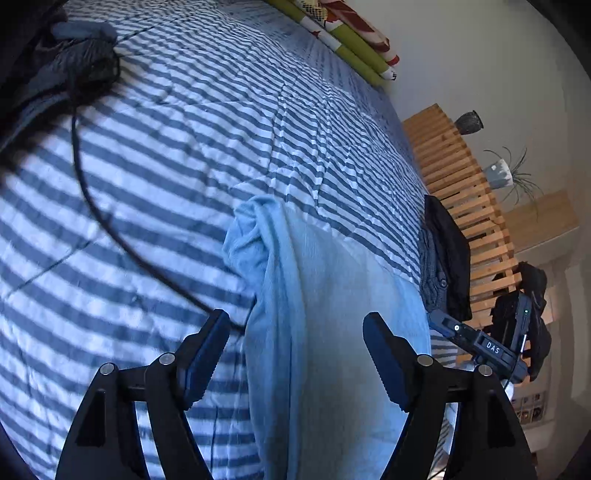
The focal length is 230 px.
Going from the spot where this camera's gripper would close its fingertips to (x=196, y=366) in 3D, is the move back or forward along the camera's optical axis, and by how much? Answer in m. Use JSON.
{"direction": "back", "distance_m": 0.064}

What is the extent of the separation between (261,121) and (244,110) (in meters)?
0.03

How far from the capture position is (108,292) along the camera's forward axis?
101mm

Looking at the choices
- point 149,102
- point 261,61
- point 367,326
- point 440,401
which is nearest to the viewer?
point 440,401

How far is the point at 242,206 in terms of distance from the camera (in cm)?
18.1

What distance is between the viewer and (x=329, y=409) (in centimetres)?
16.7

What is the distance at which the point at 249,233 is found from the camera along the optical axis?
0.18m

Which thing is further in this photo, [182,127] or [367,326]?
[182,127]

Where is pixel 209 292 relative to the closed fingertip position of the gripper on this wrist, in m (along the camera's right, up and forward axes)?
(-0.059, 0.007, 0.017)

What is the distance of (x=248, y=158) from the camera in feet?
0.67

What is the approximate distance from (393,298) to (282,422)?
23.2cm

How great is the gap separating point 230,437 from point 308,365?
87 millimetres

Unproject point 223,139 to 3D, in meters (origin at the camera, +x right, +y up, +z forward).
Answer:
(-0.069, 0.106, 0.190)

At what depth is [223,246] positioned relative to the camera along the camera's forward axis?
0.16 meters

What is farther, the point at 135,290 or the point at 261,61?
the point at 261,61

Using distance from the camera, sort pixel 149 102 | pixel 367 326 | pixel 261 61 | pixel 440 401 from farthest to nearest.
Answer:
pixel 261 61, pixel 149 102, pixel 367 326, pixel 440 401

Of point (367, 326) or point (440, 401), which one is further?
point (367, 326)

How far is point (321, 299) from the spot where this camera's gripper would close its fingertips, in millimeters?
80

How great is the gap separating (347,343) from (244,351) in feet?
0.36

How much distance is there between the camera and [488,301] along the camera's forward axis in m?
0.65

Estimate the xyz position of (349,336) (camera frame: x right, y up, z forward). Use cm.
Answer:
(5.5, -8.8, 21.8)

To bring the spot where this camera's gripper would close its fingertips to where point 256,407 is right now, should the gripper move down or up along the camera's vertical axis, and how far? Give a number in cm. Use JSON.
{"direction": "down", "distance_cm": 7.7}

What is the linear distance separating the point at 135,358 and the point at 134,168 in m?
0.13

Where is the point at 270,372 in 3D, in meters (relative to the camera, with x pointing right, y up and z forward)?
(-0.018, -0.085, 0.142)

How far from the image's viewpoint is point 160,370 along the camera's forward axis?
59 millimetres

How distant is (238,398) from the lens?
13.4 cm

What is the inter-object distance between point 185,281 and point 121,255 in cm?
4.8
